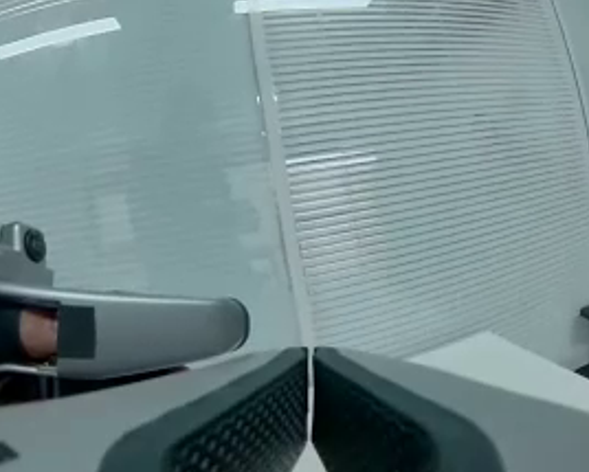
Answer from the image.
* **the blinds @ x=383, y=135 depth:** 31.4 inches
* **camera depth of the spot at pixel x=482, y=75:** 32.4 inches
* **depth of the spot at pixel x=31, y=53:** 24.8 inches
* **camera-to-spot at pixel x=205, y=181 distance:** 28.8 inches
